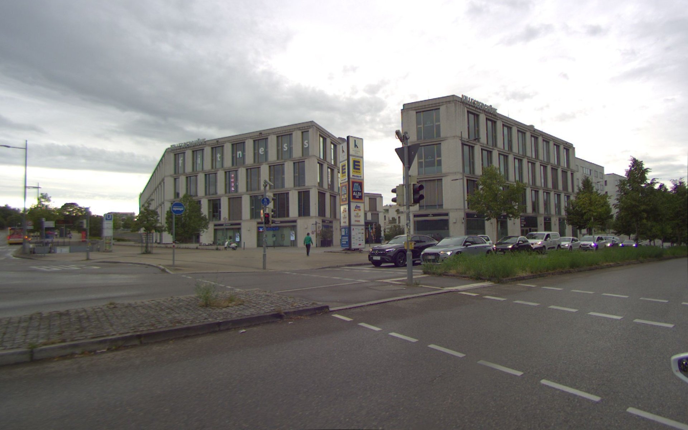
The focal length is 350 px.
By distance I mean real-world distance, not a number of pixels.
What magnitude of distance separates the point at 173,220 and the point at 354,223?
79.5ft

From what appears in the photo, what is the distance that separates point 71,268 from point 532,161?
2200 inches

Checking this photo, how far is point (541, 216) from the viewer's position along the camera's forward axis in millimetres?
53314

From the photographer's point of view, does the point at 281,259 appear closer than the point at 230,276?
No

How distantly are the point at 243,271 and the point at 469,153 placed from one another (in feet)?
119

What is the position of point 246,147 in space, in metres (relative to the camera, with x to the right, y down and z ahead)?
(-14.90, -10.02, 52.31)

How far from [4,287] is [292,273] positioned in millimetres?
7710

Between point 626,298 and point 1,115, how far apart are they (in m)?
11.5

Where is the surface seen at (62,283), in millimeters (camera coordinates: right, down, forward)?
(-7826, 1756, 9724)

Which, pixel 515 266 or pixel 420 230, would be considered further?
pixel 420 230

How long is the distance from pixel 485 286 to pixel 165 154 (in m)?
62.3

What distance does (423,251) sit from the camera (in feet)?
52.3

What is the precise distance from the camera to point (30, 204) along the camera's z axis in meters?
43.6

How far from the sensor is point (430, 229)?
3864cm

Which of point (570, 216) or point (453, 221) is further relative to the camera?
point (570, 216)

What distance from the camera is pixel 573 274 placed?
1185 cm

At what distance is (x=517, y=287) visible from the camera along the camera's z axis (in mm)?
8754

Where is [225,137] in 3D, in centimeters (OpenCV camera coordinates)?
(-1860, -1181, 5399)

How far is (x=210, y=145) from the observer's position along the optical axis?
5574cm

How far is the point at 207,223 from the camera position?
44.2 m

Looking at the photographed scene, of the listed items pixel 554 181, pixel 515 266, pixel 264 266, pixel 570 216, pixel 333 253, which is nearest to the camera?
pixel 515 266

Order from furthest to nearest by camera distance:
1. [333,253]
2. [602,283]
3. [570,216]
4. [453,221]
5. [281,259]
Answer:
[570,216] > [453,221] > [333,253] > [281,259] > [602,283]

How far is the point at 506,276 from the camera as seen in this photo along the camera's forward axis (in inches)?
427
